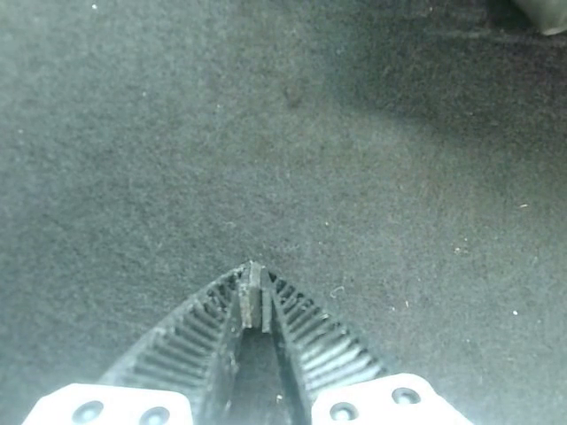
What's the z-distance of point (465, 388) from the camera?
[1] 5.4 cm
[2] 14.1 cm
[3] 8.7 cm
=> 2
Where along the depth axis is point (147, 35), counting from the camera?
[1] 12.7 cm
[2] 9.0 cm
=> 1
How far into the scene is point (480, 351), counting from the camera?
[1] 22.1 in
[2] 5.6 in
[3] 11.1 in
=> 2
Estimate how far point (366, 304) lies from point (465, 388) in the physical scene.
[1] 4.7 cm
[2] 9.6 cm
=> 1
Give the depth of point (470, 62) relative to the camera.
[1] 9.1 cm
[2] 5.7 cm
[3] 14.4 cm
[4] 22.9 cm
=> 3
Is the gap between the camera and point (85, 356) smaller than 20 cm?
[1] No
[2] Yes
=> 2
